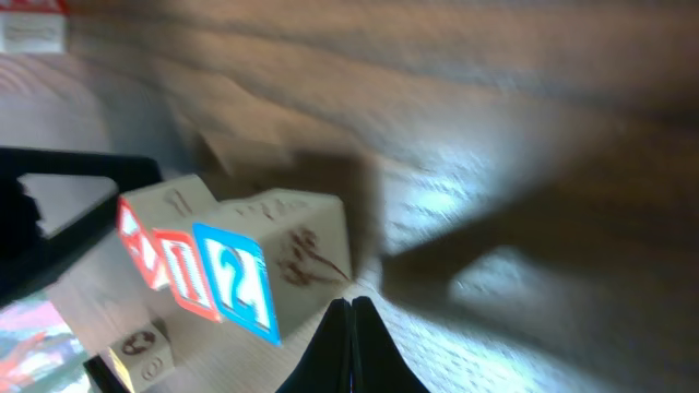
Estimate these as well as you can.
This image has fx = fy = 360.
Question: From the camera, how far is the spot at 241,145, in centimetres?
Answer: approx. 12.3 centimetres

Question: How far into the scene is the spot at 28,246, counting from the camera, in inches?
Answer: approx. 5.7 inches

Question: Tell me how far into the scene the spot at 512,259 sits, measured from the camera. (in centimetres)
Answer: approx. 7.4 centimetres

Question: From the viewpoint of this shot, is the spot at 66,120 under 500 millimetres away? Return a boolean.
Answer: true

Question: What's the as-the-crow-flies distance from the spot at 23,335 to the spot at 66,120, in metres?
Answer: approx. 1.098 metres

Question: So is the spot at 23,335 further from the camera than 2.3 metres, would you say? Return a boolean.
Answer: false

